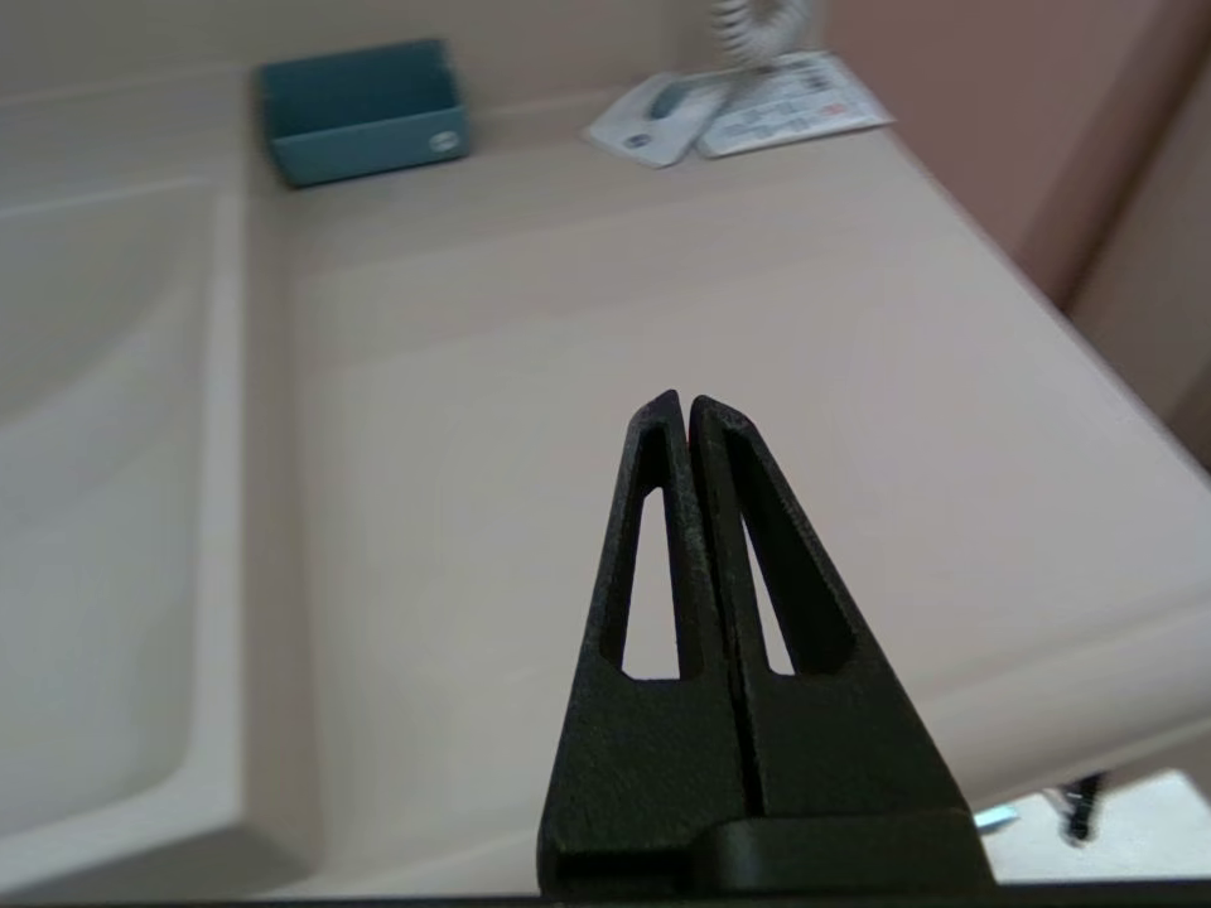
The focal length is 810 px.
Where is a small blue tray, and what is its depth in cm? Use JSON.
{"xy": [365, 111], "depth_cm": 50.4}
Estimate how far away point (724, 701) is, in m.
0.080
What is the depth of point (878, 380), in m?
0.386
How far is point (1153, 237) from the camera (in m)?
0.790
